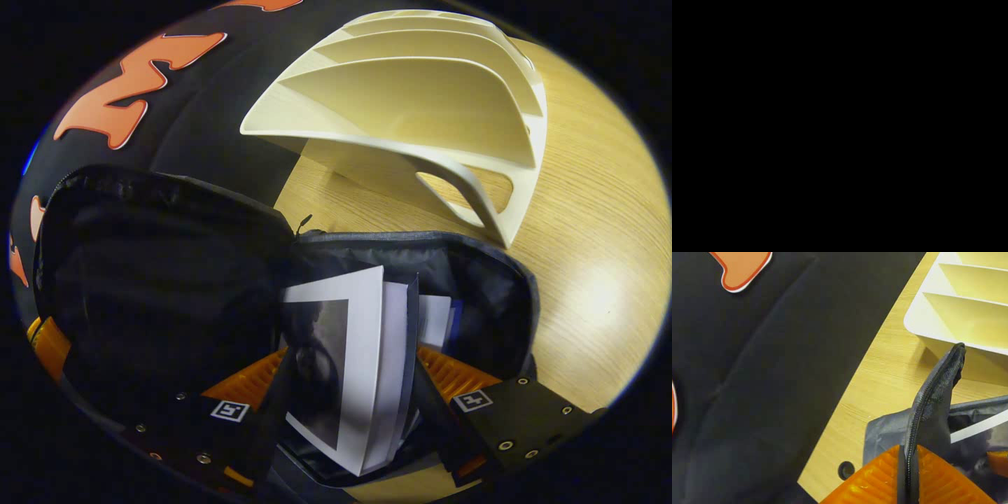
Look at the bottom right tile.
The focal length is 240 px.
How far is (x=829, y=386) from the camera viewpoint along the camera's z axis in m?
0.630

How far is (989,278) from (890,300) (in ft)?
1.184

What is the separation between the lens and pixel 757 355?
45.3cm

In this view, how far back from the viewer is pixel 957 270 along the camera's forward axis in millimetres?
389

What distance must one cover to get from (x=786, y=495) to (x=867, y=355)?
548 millimetres

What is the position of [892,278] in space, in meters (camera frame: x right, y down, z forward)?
(0.150, -0.351, 0.658)

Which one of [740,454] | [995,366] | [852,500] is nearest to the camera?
[852,500]

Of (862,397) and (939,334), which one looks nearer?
(939,334)

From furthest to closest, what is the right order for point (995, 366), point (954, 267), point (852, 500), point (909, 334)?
point (909, 334) → point (954, 267) → point (995, 366) → point (852, 500)

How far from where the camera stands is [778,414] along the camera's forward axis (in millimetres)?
537

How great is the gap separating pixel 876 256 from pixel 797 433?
0.587 meters

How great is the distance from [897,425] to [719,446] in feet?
1.271

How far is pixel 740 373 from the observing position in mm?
440

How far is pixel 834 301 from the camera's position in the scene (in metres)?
0.542

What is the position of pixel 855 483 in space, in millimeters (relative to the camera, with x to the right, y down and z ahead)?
(4, 56, 102)

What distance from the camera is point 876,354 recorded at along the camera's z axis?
0.662m

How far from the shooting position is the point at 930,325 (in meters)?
0.401

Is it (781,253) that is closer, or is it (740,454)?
(781,253)

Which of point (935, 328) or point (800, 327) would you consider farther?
point (800, 327)

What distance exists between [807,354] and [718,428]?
278mm

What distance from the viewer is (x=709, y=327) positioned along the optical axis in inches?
14.33

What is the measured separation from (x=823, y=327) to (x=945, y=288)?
29.7 cm

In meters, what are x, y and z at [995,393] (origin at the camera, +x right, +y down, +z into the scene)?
(0.300, 0.042, 0.391)
